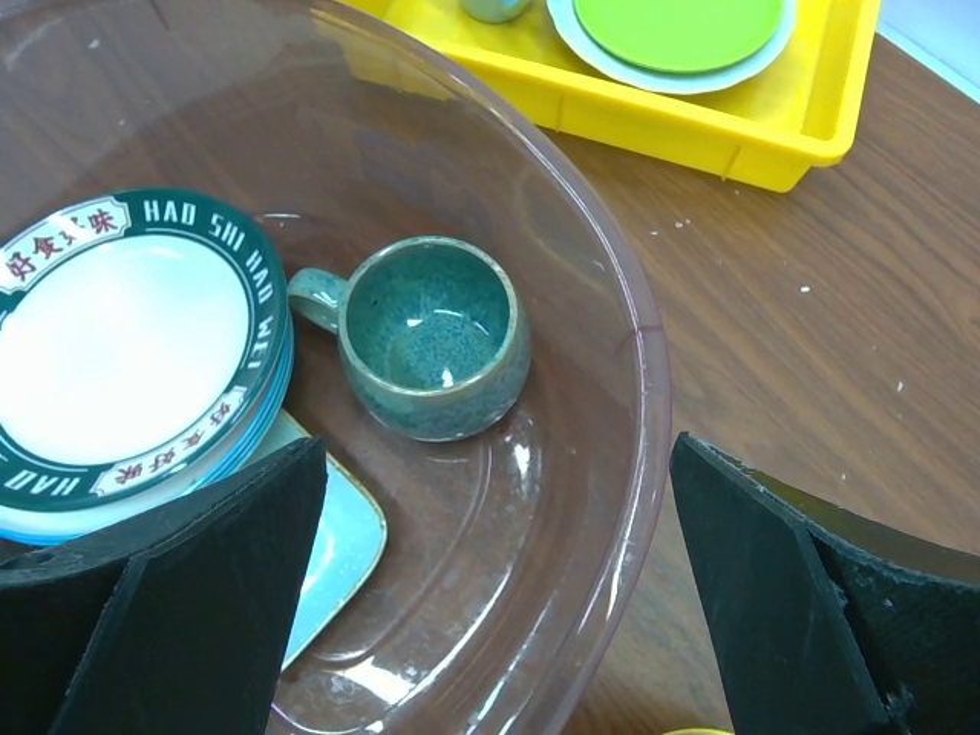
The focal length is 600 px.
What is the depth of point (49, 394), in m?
0.327
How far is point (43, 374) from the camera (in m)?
0.332
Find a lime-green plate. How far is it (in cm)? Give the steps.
Pixel: (682, 37)
Edges: (593, 36), (769, 36)
Size in pixels = 769 - 593 = 176 px
True size ~ 12.4 cm
Depth = focal length * true size / size in pixels = 600 * 12.4 / 176 = 42.3 cm
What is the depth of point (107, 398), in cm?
32.4
